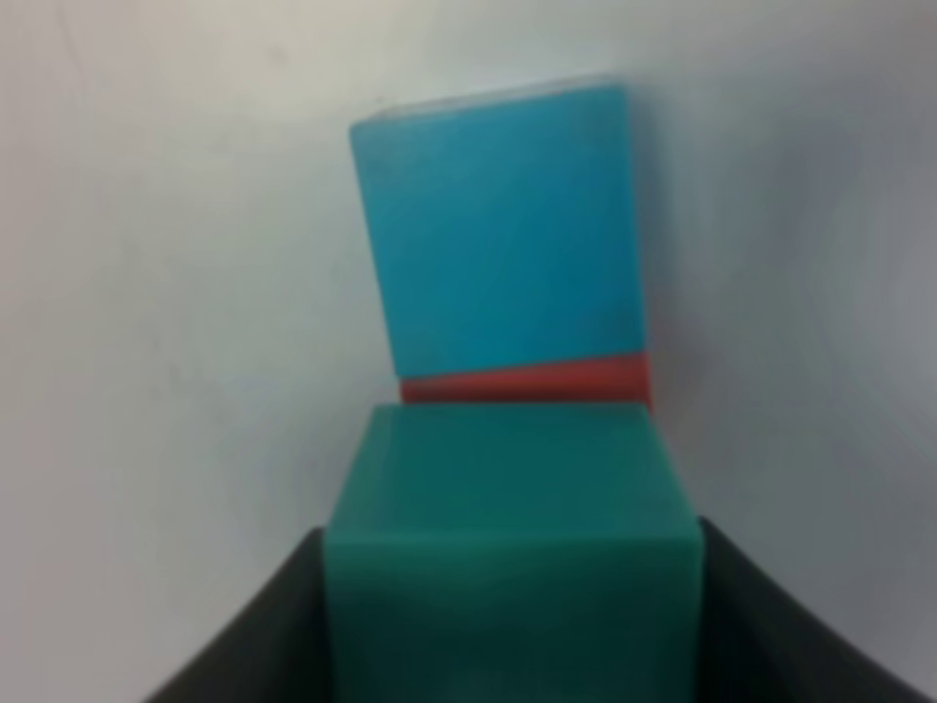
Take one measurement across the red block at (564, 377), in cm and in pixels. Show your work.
True size ≈ 3.6 cm
Edge pixels: (435, 374), (649, 380)
Size in the image = √((649 - 435)² + (380 - 374)²) = 214 px
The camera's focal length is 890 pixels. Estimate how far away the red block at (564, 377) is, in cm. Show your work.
Distance from the camera = focal length × true size / size in the image = 890 × 3.6 / 214 = 15.0 cm
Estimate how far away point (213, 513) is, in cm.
18.2
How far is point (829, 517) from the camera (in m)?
0.184
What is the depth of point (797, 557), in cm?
10.8
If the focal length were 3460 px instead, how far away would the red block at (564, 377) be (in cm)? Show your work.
Distance from the camera = focal length × true size / size in the image = 3460 × 3.6 / 214 = 58.2 cm
